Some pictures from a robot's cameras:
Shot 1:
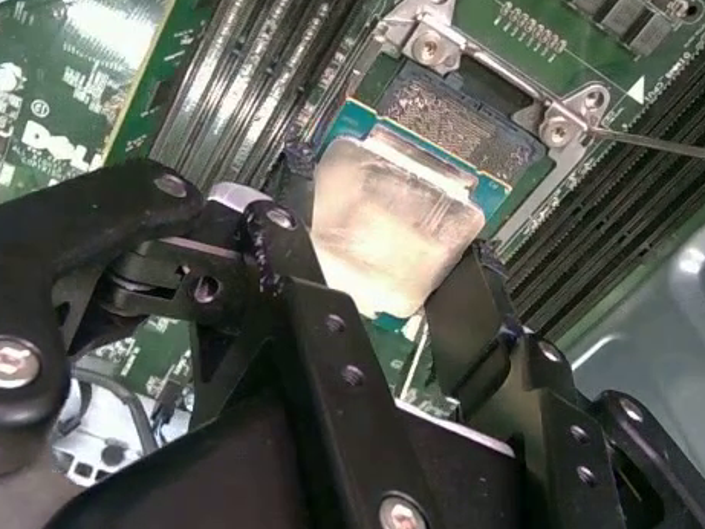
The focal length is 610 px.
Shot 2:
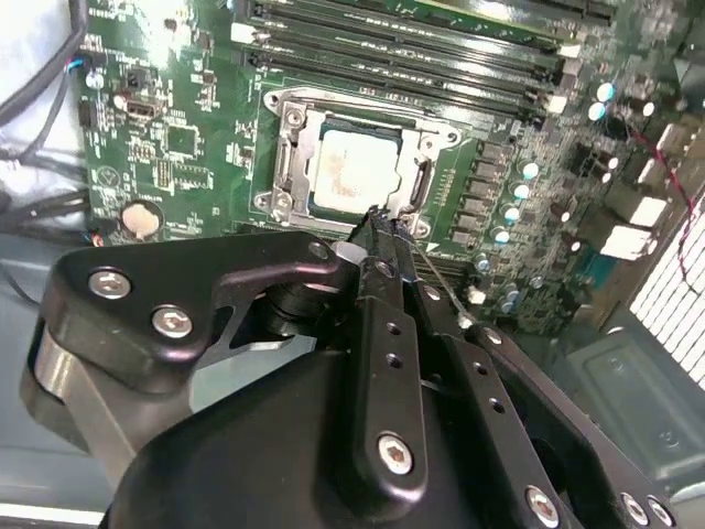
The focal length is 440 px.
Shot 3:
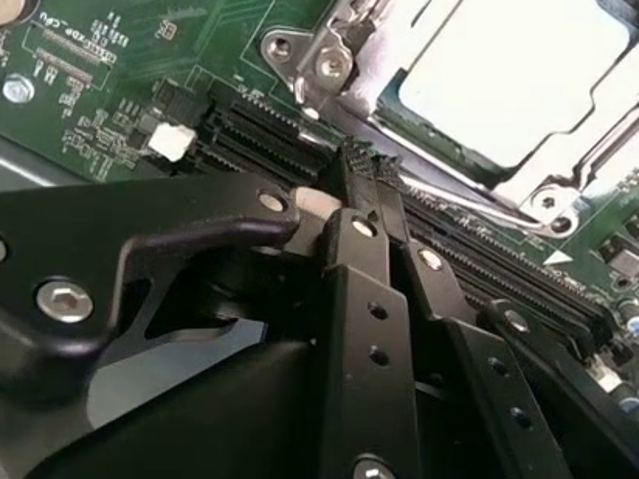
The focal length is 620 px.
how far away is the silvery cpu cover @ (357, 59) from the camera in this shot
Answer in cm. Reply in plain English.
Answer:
The camera is 14.3 cm from the silvery cpu cover @ (357, 59).
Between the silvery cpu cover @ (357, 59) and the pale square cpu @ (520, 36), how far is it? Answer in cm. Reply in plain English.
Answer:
Best guess: 3.7 cm.
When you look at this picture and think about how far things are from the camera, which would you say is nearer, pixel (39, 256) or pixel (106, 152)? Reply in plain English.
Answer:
It's pixel (39, 256).
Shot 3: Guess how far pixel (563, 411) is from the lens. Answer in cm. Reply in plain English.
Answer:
The depth is 10.3 cm.
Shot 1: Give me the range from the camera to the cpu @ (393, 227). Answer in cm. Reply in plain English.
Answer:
14.5 cm from the camera.
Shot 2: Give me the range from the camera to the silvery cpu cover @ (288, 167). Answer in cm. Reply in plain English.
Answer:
I'd estimate 23.0 cm.
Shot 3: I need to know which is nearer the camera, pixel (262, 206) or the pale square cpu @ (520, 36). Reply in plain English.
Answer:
Pixel (262, 206) is nearer.
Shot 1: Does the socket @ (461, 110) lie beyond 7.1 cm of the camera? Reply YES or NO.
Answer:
YES
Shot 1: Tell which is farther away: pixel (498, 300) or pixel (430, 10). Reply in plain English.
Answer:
That's pixel (430, 10).
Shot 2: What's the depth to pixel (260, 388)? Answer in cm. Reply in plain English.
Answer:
Its depth is about 7.2 cm.
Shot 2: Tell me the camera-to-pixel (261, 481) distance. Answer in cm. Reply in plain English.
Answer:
Roughly 5.8 cm from the viewpoint.
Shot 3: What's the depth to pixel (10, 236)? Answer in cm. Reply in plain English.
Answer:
Roughly 7.4 cm.
